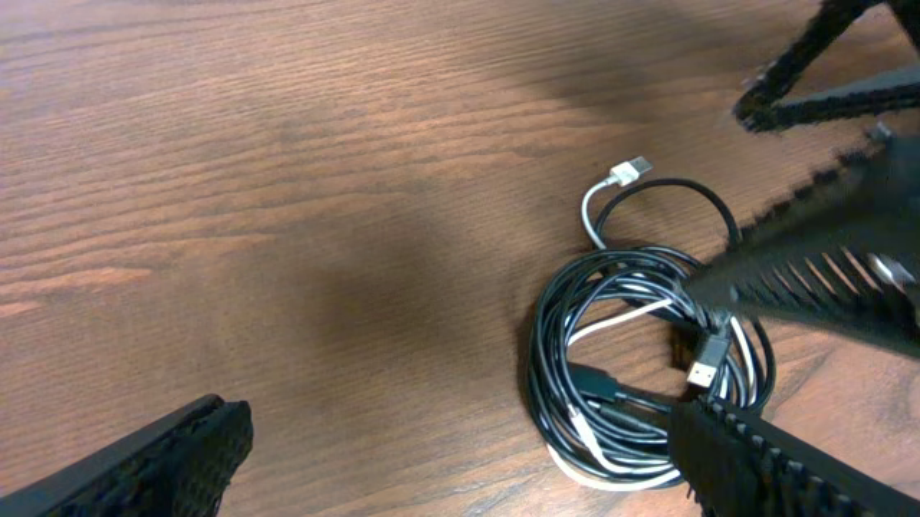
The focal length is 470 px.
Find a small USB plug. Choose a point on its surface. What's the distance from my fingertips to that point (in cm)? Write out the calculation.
Where the fingertips would meet: at (459, 424), depth ≈ 9.5 cm
Small USB plug: at (713, 345), depth ≈ 25.3 cm
Ahead = object depth - fingertip depth = 25.3 - 9.5 = 15.8 cm
Right of the fingertips ≈ 13.7 cm
Down from the fingertips ≈ 1.3 cm
Distance = sqrt(ahead^2 + right^2 + down^2) = sqrt(15.8^2 + 13.7^2 + 1.3^2) = 21.0 cm
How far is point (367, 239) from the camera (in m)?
0.291
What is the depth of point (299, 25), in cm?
35.8
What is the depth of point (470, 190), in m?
0.307
